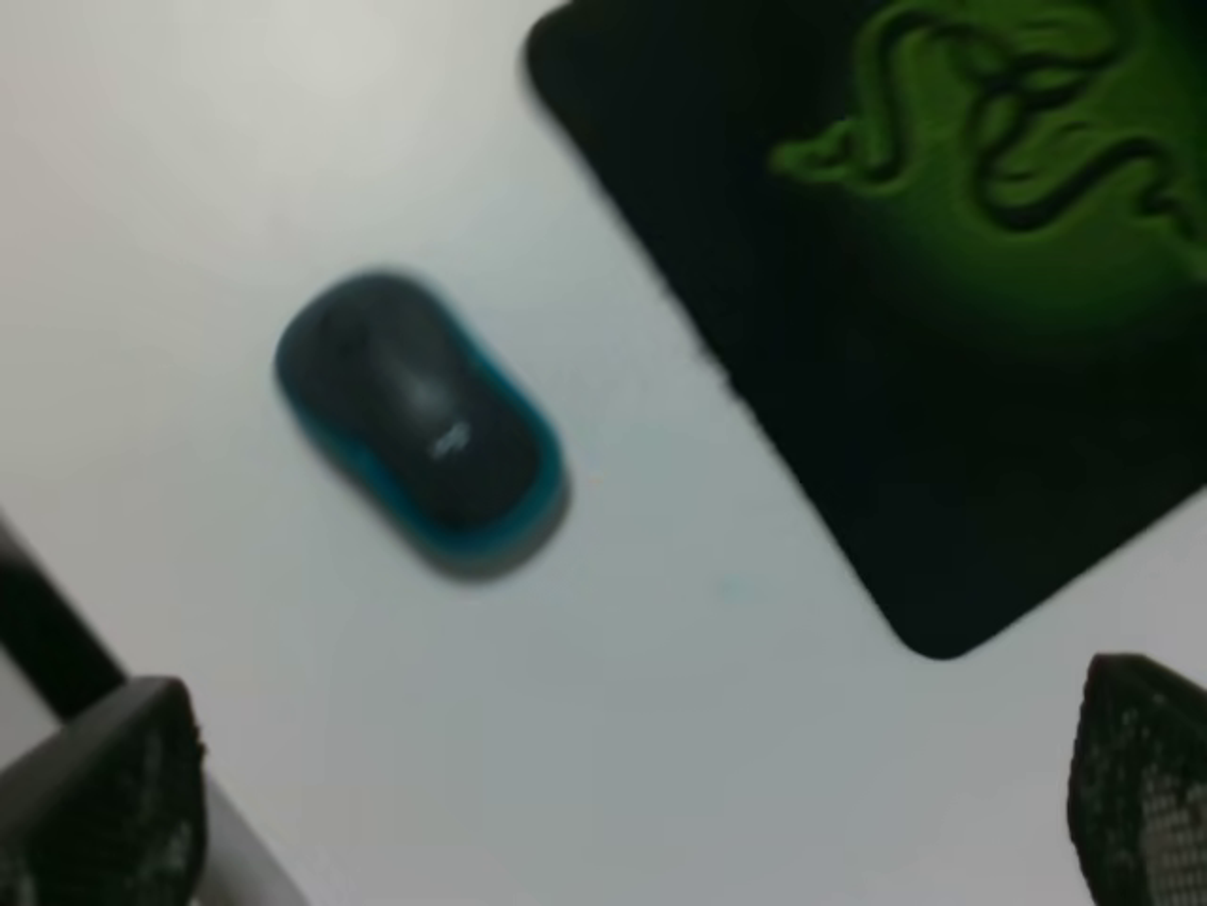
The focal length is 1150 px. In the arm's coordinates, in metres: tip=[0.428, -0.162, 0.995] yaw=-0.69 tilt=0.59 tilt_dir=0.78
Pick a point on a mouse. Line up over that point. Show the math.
Mouse: at (383, 376)
Going straight down, the gripper lands at: (534, 695)
Offset right in the picture ~ -0.046 m
Offset up in the picture ~ 0.090 m
Picture right, in the arm's axes = (cos(yaw), sin(yaw)) = (cos(-0.69), sin(-0.69)) = (0.771, -0.637)
Picture up, in the arm's axes = (-sin(yaw), cos(yaw)) = (0.637, 0.771)
Move = offset right * picture right + offset up * picture up = -0.046 * (0.771, -0.637) + 0.090 * (0.637, 0.771) = (0.022, 0.099) m
Goal = tip + move = (0.428, -0.162) + (0.022, 0.099) = (0.450, -0.063) m
Distance to move = sqrt(0.022**2 + 0.099**2) = 0.101 m
Lined up already (within 0.02 m)? 0.101 >= 0.02, so no
